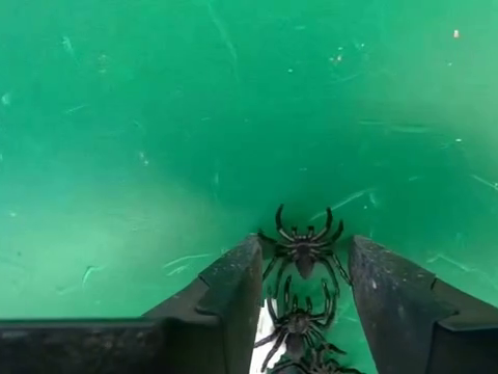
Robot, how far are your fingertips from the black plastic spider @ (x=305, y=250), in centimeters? The black plastic spider @ (x=305, y=250) is 0.4 centimeters away.
